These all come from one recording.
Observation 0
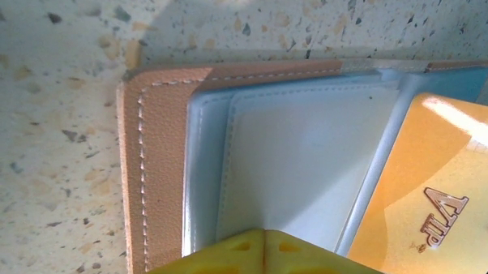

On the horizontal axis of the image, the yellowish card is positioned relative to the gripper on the right.
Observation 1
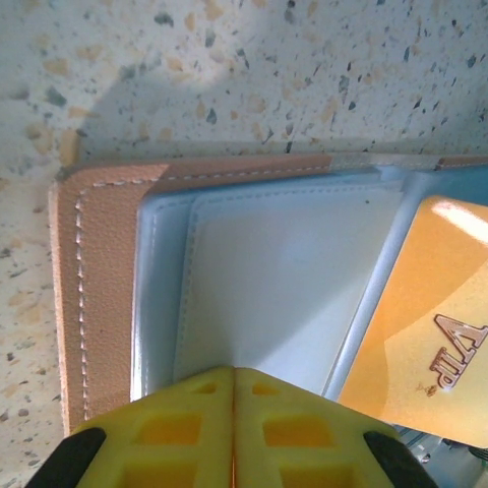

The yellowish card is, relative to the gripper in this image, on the right.
